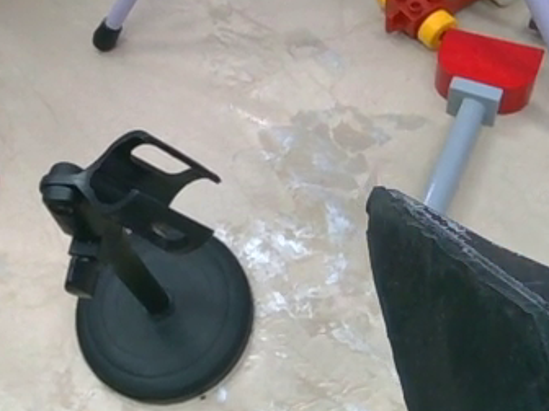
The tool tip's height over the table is 0.302 meters.
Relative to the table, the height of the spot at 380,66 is 0.000 meters.
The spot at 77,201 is 0.180 meters above the table.
